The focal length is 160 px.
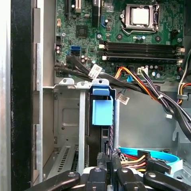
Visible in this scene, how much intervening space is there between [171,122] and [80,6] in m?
0.288

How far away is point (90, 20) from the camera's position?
295 millimetres

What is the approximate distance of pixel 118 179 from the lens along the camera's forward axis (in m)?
0.099

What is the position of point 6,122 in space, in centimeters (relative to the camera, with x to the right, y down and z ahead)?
(-17.6, 5.3, 31.3)

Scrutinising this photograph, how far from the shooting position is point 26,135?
0.142 meters

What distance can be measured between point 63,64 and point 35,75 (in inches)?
6.04

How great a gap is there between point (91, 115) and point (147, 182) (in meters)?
0.084

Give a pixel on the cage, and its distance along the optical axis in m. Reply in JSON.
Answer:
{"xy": [67, 115], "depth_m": 0.314}

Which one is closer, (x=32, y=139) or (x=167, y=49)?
(x=32, y=139)

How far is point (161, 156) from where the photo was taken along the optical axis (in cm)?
17.8

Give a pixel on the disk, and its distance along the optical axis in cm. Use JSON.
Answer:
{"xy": [101, 112], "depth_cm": 16.1}

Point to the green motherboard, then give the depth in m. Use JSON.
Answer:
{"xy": [130, 35], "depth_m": 0.298}

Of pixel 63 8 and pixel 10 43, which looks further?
pixel 63 8

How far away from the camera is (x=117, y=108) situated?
173mm

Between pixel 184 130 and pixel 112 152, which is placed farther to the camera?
pixel 184 130

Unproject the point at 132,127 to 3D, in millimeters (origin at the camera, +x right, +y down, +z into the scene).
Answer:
(77, 67, 325)

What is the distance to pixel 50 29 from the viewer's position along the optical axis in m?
0.260

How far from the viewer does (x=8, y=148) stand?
0.316 m

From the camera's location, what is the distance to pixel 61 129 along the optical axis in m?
0.313

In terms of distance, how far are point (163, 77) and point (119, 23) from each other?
5.25 inches
